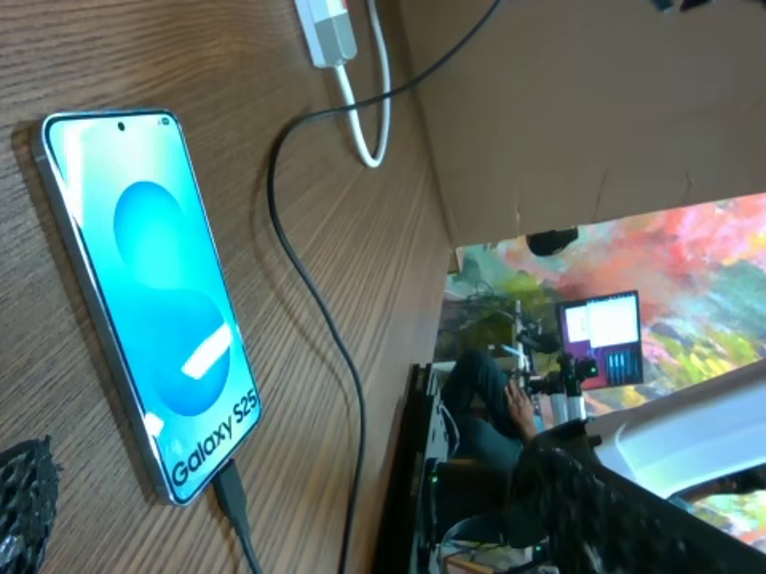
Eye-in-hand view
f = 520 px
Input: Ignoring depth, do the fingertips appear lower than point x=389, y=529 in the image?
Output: no
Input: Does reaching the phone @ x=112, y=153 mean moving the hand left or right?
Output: left
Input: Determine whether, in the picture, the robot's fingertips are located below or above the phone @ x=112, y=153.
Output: below
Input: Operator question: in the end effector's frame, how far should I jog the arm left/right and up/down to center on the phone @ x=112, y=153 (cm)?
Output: left by 6.8, up by 3.5
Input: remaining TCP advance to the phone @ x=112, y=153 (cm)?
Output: 11.2
